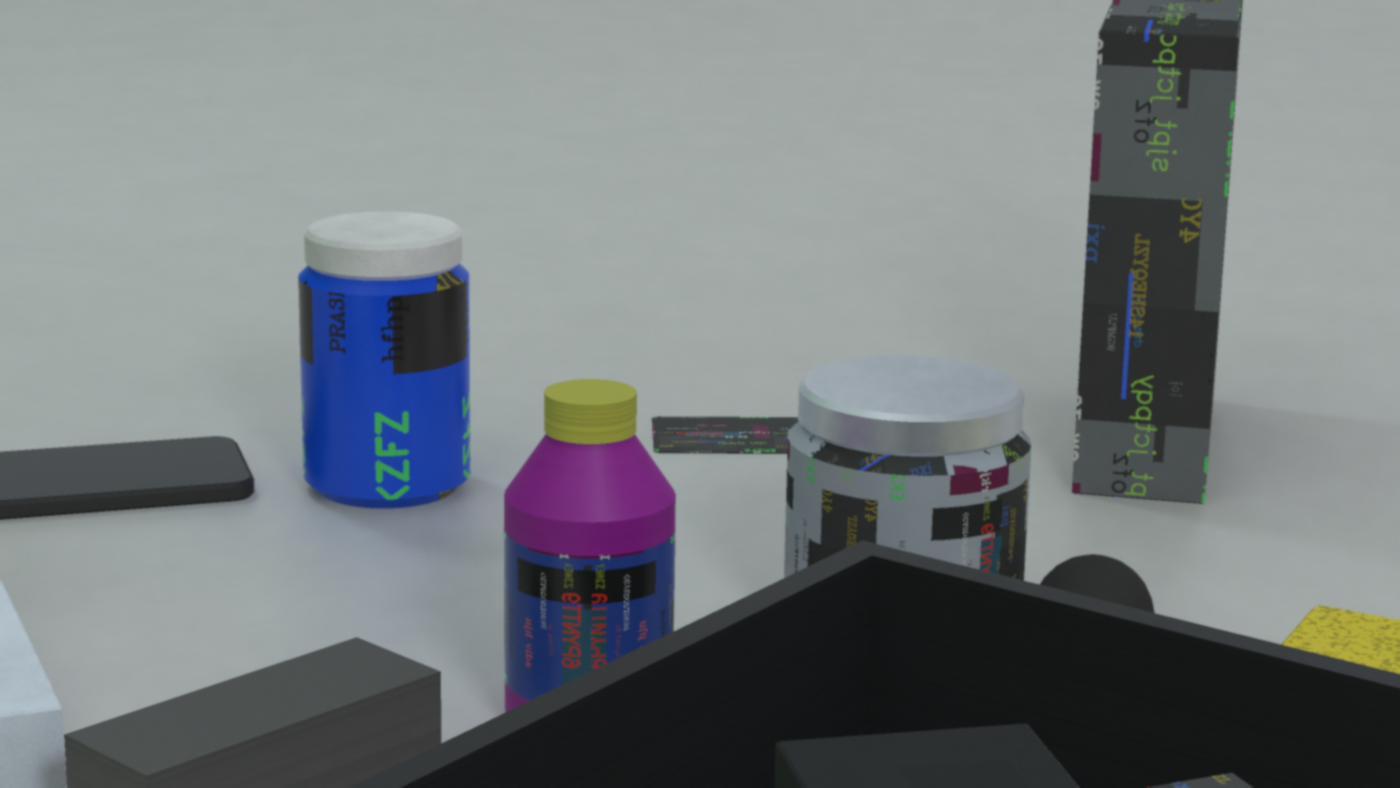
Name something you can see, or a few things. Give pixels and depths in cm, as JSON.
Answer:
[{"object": "jar", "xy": [384, 359], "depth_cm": 107.5}, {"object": "card", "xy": [721, 434], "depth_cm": 120.4}]

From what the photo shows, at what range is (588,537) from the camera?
0.847 meters

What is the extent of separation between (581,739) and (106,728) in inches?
6.11

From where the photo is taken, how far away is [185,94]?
79.50 inches

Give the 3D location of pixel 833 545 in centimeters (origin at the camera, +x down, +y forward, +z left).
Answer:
(5.2, 92.3, -4.6)

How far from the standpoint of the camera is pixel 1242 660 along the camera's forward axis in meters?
0.764

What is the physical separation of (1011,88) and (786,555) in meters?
1.212

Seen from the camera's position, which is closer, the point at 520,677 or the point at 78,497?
the point at 520,677

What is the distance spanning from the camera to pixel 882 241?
1584 mm

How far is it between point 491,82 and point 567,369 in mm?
827

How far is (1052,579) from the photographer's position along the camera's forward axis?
3.044 ft

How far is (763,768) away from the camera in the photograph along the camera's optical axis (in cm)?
80.3

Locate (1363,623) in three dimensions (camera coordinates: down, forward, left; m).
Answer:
(0.078, 0.906, -0.225)

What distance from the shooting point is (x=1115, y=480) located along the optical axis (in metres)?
1.127

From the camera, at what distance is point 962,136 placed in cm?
190.9

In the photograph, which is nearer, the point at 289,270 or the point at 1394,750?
the point at 1394,750

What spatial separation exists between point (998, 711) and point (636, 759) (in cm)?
13.0

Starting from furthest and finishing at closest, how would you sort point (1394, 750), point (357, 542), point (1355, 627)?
point (357, 542), point (1355, 627), point (1394, 750)
